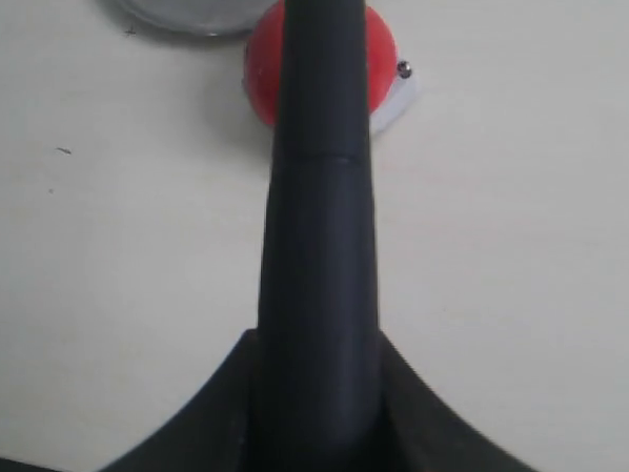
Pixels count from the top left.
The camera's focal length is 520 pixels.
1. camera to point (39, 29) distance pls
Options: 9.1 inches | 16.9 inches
16.9 inches
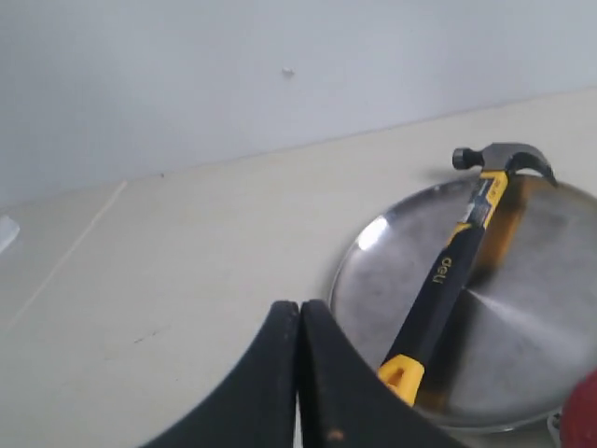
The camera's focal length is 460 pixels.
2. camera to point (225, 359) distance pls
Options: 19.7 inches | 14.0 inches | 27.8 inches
19.7 inches
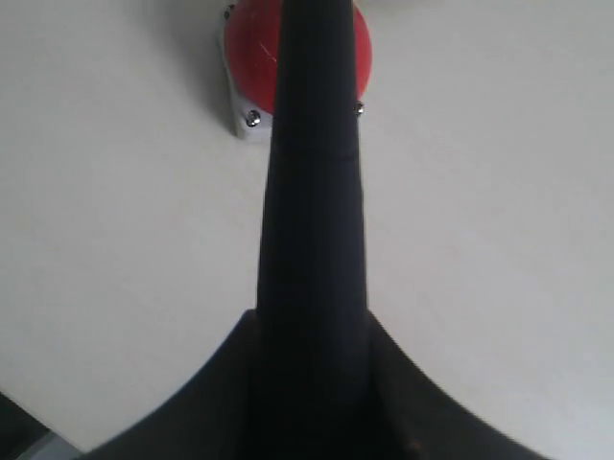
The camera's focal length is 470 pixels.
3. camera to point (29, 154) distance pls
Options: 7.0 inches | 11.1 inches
11.1 inches
